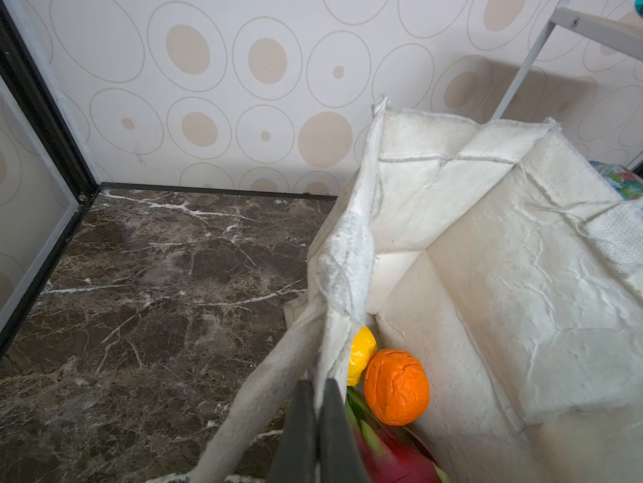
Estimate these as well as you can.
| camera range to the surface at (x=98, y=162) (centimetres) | 47.4 |
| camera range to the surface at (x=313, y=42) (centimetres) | 39.8 |
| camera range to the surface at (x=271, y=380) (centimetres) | 8.6 |
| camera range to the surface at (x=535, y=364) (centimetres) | 21.7 |
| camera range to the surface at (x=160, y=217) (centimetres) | 44.8 |
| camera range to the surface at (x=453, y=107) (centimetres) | 50.2 |
